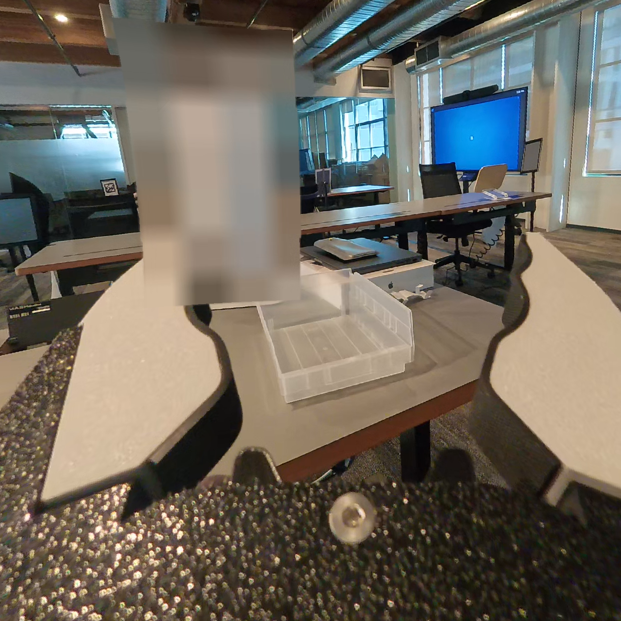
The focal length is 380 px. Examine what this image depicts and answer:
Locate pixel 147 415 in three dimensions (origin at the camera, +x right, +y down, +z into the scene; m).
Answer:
(-0.027, 0.017, 0.073)

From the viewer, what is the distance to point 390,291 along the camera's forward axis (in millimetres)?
900

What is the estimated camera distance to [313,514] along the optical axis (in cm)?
5.4

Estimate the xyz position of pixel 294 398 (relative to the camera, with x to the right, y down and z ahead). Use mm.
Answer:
(-15, 116, 569)

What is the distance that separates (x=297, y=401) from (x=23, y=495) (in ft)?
1.697

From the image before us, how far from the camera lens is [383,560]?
1.94 inches

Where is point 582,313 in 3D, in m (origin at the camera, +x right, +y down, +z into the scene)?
(0.062, 0.000, 0.081)

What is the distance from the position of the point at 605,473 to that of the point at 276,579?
0.049 m

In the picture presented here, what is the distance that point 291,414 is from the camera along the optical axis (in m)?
0.547

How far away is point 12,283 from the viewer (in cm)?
495.5

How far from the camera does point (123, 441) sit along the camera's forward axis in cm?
7.0

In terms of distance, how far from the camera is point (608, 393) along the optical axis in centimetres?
6.6

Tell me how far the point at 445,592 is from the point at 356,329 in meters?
0.729

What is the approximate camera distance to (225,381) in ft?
0.252

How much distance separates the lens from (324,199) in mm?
4283
